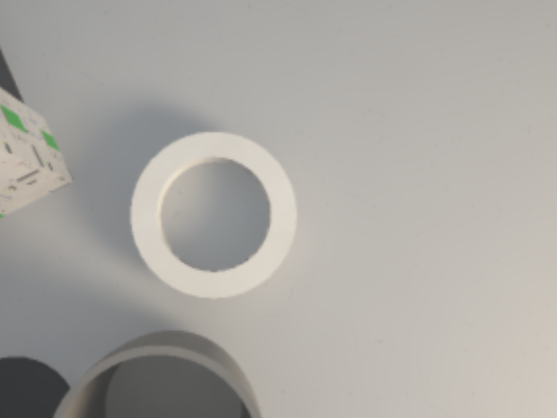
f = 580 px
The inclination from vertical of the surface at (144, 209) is 90 deg.
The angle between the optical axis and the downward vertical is 6 deg.
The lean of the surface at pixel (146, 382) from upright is 90 deg.
